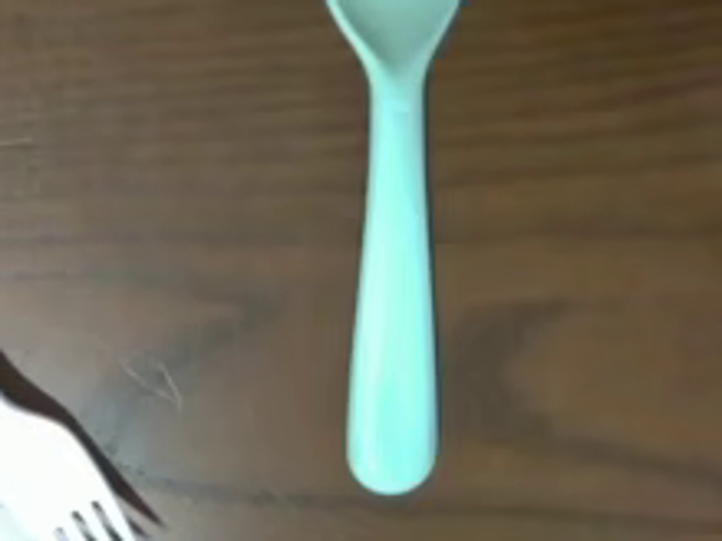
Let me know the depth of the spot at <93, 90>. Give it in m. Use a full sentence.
Measured from the camera, the spot at <93, 90> is 0.256 m away.
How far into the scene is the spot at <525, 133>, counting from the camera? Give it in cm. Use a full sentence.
From the lens, the spot at <525, 133> is about 27.9 cm away.
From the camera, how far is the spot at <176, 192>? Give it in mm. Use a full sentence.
The distance between the lens and the spot at <176, 192> is 265 mm.
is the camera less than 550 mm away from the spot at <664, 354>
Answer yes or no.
yes
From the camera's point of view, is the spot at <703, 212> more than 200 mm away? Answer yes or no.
yes
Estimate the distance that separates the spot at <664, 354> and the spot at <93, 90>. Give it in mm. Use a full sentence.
The segment joining the spot at <664, 354> and the spot at <93, 90> has a length of 157 mm.
